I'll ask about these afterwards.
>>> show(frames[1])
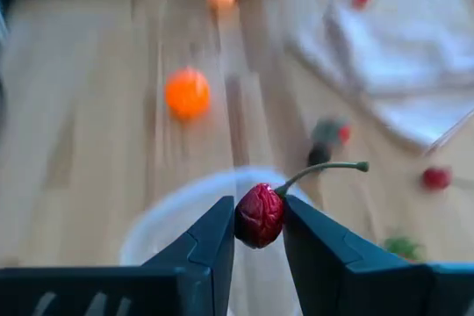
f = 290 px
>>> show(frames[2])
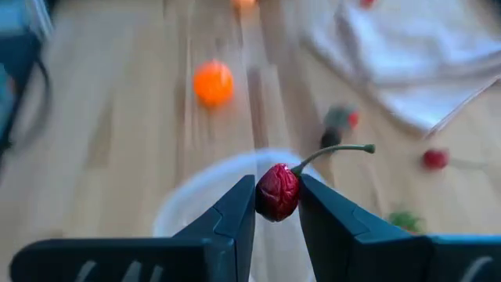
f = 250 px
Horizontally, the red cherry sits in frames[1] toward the right.
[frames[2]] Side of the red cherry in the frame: right.
